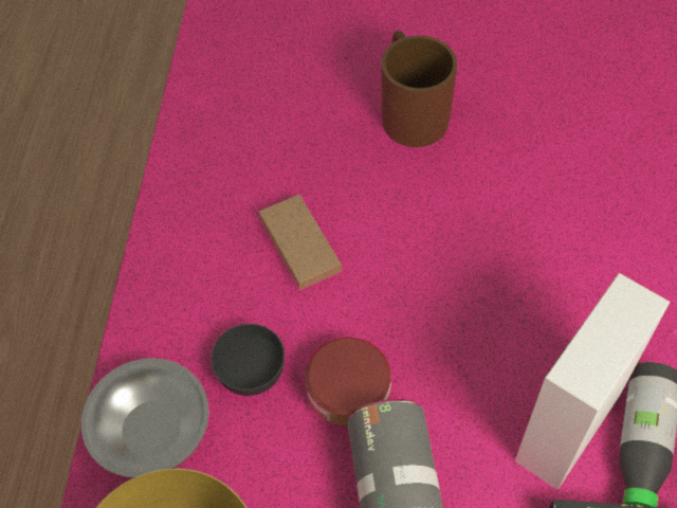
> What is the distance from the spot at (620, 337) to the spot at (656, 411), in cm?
16 centimetres
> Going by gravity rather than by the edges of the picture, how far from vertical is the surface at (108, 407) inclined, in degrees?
49°
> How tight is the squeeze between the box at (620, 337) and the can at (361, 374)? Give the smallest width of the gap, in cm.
14 centimetres
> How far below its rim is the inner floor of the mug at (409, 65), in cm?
10 centimetres
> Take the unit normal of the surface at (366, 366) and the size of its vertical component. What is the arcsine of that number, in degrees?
90°
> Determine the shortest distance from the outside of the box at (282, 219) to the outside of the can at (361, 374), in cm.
8 centimetres
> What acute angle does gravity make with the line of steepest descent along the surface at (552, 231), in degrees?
90°
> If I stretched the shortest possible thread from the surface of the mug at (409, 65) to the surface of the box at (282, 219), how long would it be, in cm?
14 centimetres
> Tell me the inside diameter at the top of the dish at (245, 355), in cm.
7 centimetres
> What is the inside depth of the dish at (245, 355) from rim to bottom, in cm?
2 centimetres
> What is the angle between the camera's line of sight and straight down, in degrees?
32°
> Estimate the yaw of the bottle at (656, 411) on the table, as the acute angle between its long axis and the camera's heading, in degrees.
18°
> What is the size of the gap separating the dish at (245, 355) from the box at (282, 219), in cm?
6 centimetres
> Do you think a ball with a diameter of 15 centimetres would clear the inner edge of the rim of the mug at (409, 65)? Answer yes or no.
no
